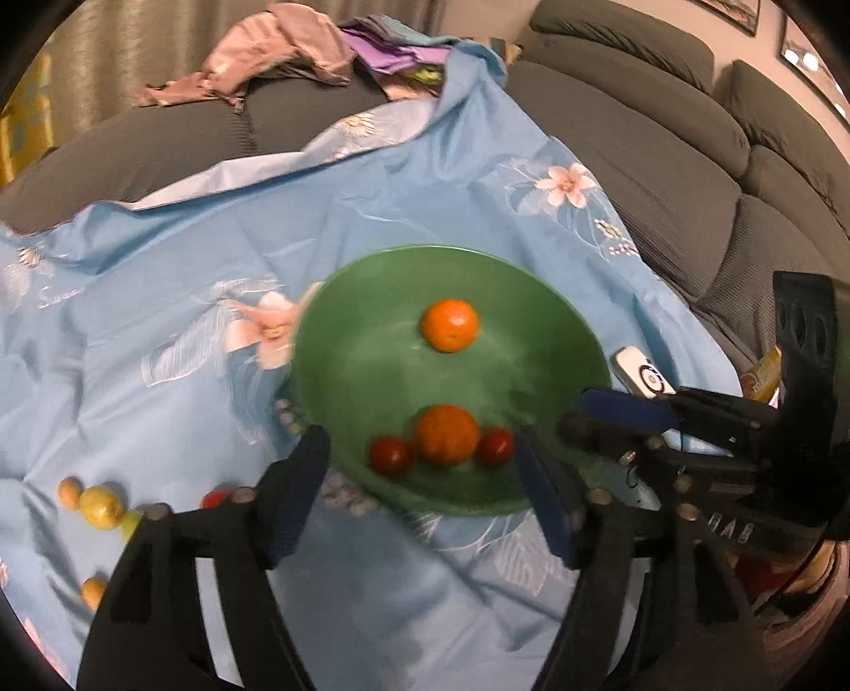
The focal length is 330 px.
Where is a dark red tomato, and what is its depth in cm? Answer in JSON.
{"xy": [391, 454], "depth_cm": 19.4}
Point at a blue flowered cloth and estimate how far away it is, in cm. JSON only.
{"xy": [149, 320], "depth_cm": 24.1}
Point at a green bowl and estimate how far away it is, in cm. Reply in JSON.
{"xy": [367, 372], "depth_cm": 25.3}
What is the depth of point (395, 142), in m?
0.470
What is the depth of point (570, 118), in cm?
52.7
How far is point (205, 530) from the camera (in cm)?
5.8
